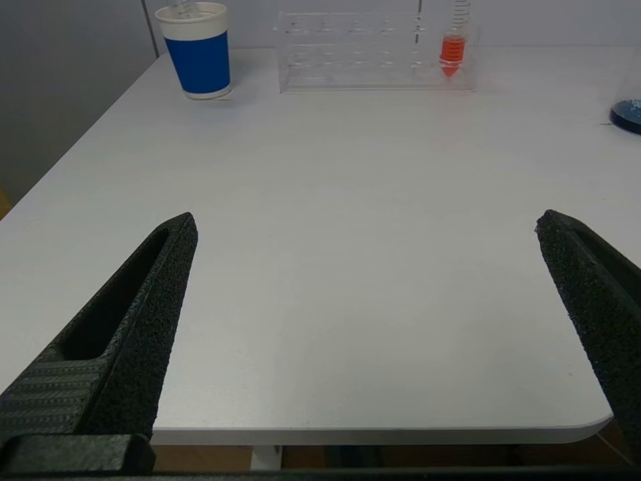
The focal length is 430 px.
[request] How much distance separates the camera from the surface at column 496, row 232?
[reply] 31.9 centimetres.
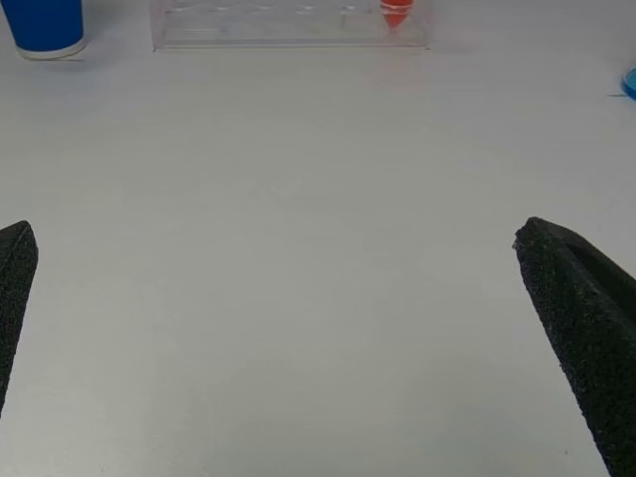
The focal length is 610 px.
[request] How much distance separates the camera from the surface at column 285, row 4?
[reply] 53.6 centimetres.
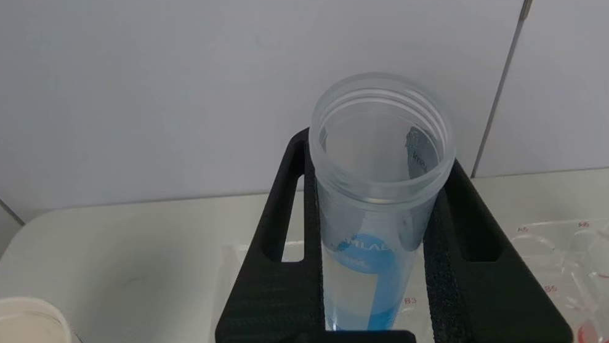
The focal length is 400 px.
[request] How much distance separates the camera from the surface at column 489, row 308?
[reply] 6.7 centimetres.
